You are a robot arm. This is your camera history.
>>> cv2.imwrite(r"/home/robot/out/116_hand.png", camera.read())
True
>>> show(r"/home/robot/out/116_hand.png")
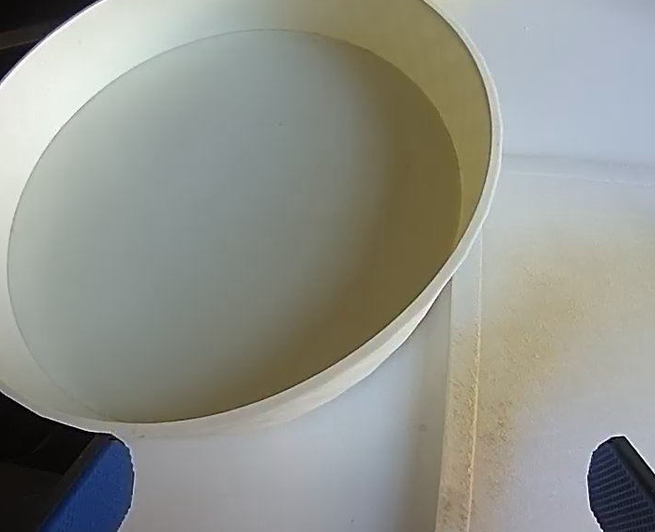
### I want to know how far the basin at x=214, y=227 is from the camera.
around 28.8cm

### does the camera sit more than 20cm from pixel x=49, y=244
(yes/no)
yes

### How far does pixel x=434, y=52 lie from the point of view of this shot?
around 28.7cm

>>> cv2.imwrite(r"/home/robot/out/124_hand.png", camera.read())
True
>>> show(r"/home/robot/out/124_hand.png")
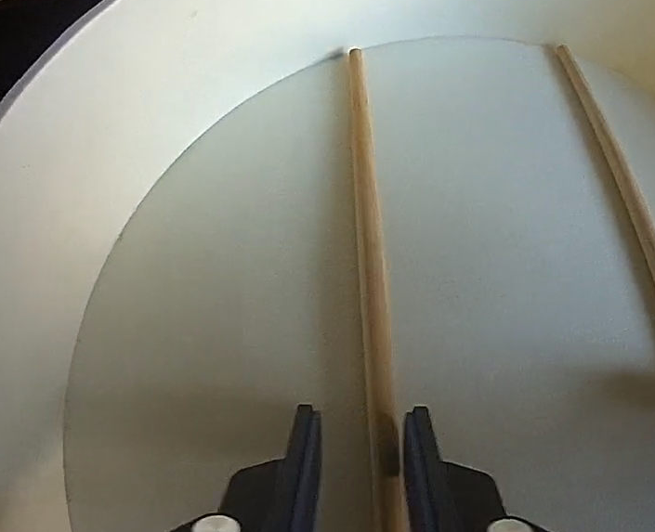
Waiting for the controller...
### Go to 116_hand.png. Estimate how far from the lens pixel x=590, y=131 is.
around 31.5cm

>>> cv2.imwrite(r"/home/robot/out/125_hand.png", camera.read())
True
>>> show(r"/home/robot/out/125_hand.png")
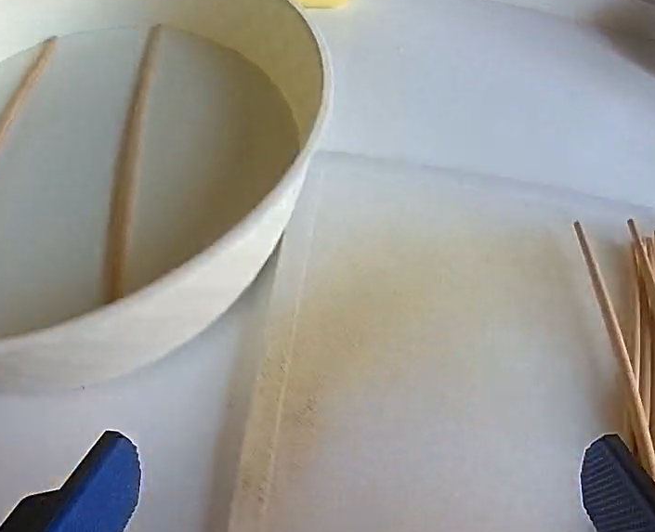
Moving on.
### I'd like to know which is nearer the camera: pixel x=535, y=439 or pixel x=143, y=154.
pixel x=535, y=439

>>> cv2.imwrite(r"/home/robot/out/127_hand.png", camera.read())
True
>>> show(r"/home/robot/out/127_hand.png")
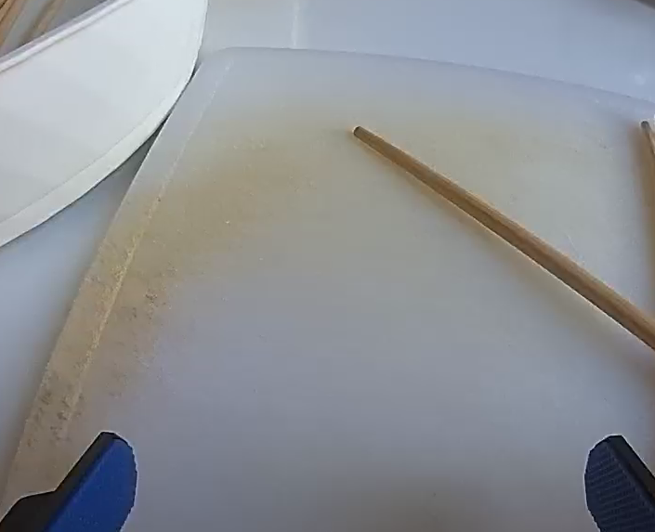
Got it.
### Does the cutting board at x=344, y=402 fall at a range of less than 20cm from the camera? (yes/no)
yes

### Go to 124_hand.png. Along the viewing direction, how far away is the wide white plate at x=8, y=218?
around 10.9cm

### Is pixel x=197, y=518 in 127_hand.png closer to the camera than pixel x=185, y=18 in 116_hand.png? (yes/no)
yes

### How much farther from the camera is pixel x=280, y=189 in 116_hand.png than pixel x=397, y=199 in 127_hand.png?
10.1cm

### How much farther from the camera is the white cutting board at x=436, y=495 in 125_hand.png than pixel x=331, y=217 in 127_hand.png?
2.9cm

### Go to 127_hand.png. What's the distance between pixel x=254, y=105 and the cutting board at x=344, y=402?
around 13.6cm

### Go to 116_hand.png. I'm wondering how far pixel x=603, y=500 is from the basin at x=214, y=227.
around 23.1cm

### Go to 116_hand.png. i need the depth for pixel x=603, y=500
around 9.7cm

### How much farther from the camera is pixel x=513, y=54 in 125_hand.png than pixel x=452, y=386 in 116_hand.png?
16.6cm

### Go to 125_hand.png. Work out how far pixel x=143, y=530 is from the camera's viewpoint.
around 20.8cm

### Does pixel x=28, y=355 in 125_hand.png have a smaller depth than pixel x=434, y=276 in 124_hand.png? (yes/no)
no

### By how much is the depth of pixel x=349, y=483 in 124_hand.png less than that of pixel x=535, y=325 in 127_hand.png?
3.2cm

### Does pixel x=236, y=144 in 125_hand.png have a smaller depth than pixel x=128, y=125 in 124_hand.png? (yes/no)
no

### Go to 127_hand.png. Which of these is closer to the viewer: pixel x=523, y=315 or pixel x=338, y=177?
pixel x=523, y=315

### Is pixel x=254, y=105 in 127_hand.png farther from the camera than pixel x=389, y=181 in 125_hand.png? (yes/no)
no

